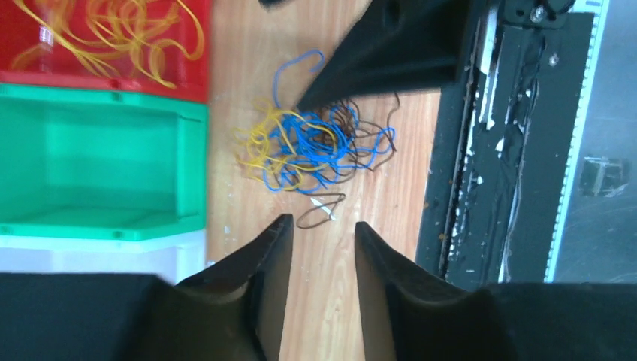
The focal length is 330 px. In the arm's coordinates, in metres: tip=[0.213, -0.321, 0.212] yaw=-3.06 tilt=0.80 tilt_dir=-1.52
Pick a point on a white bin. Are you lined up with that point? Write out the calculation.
White bin: at (131, 261)
Spot straight below the gripper: (318, 186)
Error right in the picture ≈ -0.201 m
Error up in the picture ≈ -0.085 m
Picture right, in the arm's axes = (cos(yaw), sin(yaw)) = (cos(-3.06), sin(-3.06)) = (-0.997, -0.082)
Picture up, in the arm's axes = (-sin(yaw), cos(yaw)) = (0.082, -0.997)
Move = error right × picture right + error up × picture up = -0.201 × (-0.997, -0.082) + (-0.085) × (0.082, -0.997) = (0.193, 0.101) m
Target = tip + move = (0.213, -0.321) + (0.193, 0.101) = (0.406, -0.220) m
Distance to move = √(0.193² + 0.101²) = 0.218 m
Lined up (within 0.02 m)? 0.218 ≥ 0.02, so no
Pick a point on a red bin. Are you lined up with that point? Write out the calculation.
Red bin: at (164, 64)
Spot straight below the gripper: (318, 186)
Error right in the picture ≈ -0.150 m
Error up in the picture ≈ 0.117 m
Picture right, in the arm's axes = (cos(yaw), sin(yaw)) = (cos(-3.06), sin(-3.06)) = (-0.997, -0.082)
Picture up, in the arm's axes = (-sin(yaw), cos(yaw)) = (0.082, -0.997)
Move = error right × picture right + error up × picture up = -0.150 × (-0.997, -0.082) + 0.117 × (0.082, -0.997) = (0.159, -0.104) m
Target = tip + move = (0.213, -0.321) + (0.159, -0.104) = (0.372, -0.425) m
Distance to move = √(0.159² + (-0.104)²) = 0.190 m
Lined up (within 0.02 m)? 0.190 ≥ 0.02, so no
